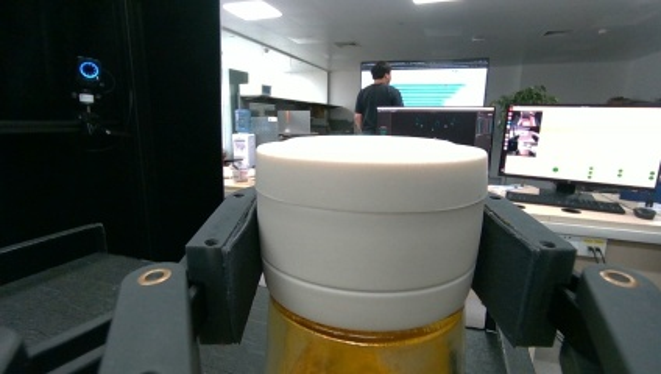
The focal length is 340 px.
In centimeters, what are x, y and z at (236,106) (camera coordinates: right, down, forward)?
(-139.5, -122.9, 506.5)

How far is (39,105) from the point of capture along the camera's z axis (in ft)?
3.495

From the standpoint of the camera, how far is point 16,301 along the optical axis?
258 millimetres

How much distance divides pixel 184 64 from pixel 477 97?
3683 millimetres

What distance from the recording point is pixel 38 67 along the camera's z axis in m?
1.051

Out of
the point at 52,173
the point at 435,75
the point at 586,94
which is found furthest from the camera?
the point at 586,94

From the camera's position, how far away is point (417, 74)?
4.268m

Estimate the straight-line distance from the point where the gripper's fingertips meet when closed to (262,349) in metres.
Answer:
0.142

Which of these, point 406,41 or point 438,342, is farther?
point 406,41

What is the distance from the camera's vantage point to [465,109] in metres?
1.689

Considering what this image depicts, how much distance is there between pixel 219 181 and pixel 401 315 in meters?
1.502

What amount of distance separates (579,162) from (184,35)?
1.754 m

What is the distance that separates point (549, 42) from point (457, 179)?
5764 millimetres

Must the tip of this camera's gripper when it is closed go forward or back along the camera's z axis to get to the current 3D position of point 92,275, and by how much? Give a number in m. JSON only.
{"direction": "forward", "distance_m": 0.190}

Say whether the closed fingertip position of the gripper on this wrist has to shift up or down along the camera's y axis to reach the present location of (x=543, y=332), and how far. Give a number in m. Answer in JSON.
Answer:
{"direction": "down", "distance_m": 0.022}

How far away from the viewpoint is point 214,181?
1.468 m

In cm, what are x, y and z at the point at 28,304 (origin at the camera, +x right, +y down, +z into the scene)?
(-22.7, 8.7, 25.4)

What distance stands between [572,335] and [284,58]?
19.787 feet

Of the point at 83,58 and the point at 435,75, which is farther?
the point at 435,75

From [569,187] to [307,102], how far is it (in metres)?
4.807

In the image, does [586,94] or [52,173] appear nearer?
[52,173]

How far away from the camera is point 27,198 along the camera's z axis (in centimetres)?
105.1

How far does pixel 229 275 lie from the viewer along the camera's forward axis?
0.069 m

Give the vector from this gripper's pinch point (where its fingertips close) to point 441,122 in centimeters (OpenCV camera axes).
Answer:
(55.5, -34.1, 158.1)

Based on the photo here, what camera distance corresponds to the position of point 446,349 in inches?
2.82

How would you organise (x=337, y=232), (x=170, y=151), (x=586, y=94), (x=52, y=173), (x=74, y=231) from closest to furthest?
(x=337, y=232), (x=74, y=231), (x=52, y=173), (x=170, y=151), (x=586, y=94)

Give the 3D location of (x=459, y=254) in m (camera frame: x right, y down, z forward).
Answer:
(0.026, 0.013, 0.068)
